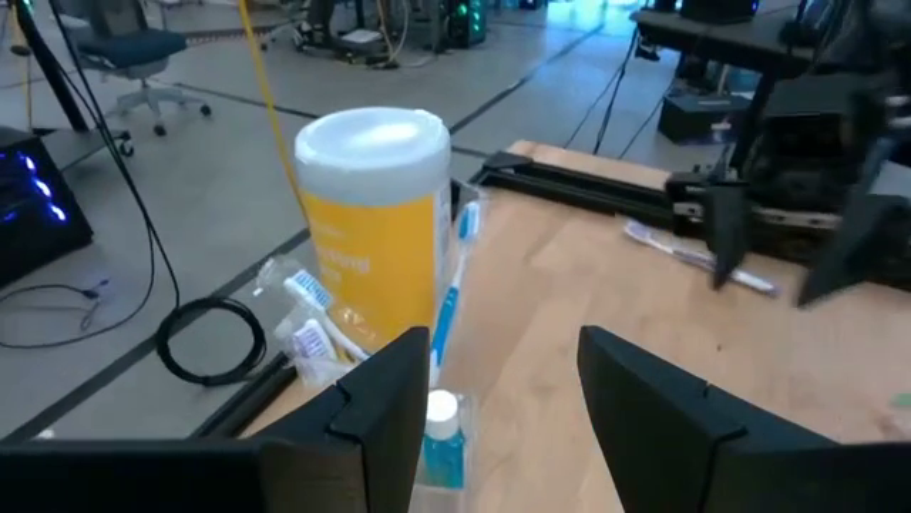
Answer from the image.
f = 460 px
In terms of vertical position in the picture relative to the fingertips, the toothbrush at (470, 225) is further up.
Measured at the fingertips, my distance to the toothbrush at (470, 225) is 23.3 centimetres.
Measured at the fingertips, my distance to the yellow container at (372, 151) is 21.3 centimetres.
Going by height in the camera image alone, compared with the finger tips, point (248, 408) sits lower.
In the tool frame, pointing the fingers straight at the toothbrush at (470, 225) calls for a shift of 0.3 centimetres to the left and 3.6 centimetres down.
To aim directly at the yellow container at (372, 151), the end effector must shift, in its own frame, up.
